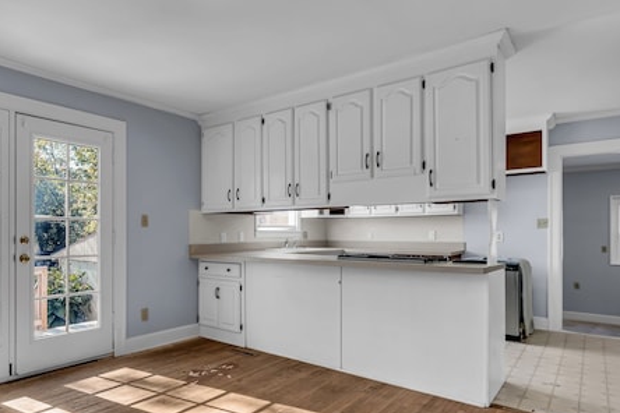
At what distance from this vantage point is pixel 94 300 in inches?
138

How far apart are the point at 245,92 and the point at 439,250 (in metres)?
3.09

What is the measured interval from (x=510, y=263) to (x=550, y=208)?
35.7 inches

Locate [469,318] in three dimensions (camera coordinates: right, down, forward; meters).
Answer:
(1.04, 0.75, 2.89)

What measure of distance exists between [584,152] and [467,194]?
9.57 ft

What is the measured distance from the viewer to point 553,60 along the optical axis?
11.5 ft

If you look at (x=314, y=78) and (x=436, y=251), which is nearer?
(x=314, y=78)

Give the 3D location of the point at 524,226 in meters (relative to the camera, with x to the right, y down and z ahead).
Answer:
(2.51, 0.26, 5.33)

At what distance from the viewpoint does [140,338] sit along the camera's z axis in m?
3.85

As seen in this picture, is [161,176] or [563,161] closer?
[161,176]

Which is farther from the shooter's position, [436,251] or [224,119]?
[436,251]

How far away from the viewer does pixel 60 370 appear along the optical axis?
322 centimetres

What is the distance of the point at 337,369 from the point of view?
3.41m

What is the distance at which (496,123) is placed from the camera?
3.00m

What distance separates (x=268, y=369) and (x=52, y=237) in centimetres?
208

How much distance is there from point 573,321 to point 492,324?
176 inches

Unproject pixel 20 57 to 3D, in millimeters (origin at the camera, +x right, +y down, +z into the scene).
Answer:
(-2134, -1092, 2971)

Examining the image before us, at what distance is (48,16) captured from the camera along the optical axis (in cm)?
243

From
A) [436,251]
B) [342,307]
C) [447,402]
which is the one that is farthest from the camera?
[436,251]

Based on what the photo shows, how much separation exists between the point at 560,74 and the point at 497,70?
116 centimetres

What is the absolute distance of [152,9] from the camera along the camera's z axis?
243cm

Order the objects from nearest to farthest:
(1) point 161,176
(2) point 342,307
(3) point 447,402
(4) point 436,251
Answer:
(3) point 447,402
(2) point 342,307
(1) point 161,176
(4) point 436,251

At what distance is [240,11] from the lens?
2.51 metres
